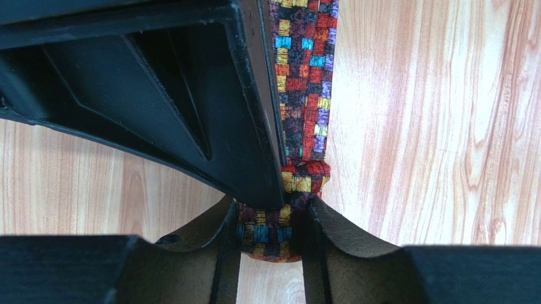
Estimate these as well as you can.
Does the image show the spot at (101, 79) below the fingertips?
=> no
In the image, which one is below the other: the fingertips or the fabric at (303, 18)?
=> the fingertips
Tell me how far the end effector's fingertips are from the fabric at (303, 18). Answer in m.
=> 0.088 meters
